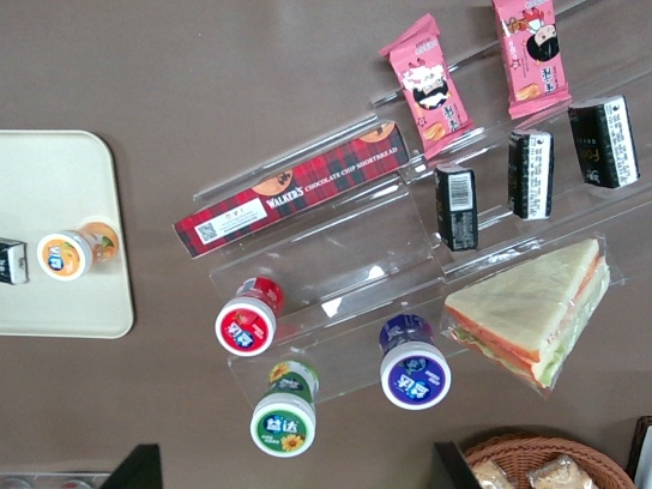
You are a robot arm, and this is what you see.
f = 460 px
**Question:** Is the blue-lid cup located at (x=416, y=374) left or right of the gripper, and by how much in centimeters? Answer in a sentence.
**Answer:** I need to move sideways to line up with the blue-lid cup located at (x=416, y=374), and the move is 7.7 centimeters right.

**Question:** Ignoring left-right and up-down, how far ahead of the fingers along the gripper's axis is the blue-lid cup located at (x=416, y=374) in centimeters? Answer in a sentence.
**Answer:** The fingertips would draw even with the blue-lid cup located at (x=416, y=374) after a forward move of 20.7 centimeters.

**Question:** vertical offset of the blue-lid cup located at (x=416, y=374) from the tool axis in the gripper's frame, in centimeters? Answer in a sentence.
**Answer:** The gripper's vertical error to the blue-lid cup located at (x=416, y=374), expressed in its own frame, is 4.2 centimeters down.

